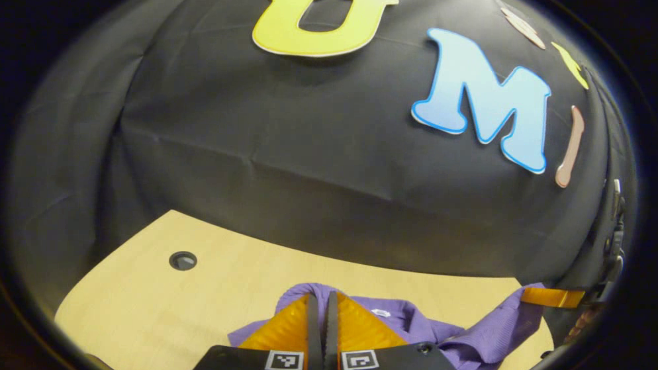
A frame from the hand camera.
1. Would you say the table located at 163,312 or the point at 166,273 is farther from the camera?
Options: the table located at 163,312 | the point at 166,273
the point at 166,273
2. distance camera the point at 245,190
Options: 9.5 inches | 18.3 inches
18.3 inches
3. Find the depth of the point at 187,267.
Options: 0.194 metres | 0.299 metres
0.299 metres
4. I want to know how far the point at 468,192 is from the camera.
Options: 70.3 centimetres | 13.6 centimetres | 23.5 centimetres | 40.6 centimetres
40.6 centimetres
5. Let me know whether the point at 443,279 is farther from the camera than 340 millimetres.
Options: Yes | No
Yes
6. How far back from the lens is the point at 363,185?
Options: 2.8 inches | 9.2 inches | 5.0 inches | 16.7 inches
16.7 inches
